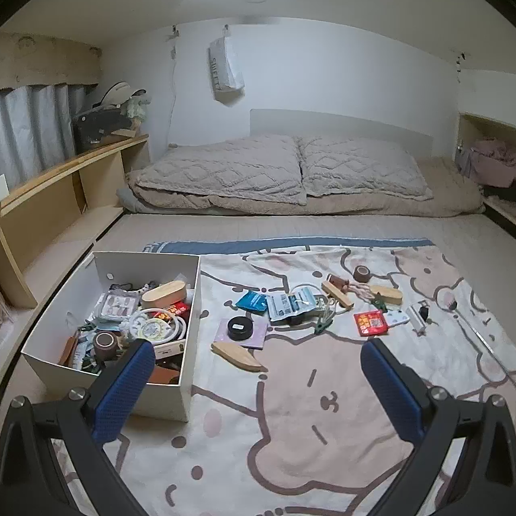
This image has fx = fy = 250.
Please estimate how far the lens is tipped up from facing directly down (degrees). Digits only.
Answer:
58
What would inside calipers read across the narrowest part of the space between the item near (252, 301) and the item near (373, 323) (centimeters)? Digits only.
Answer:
19.0
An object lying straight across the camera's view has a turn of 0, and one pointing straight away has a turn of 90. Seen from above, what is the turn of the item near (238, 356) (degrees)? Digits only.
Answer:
36
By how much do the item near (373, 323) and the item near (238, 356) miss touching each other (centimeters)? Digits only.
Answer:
21.4
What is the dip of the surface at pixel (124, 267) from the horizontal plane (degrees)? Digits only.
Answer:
87
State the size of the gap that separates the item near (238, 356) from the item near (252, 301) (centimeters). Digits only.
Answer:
9.7
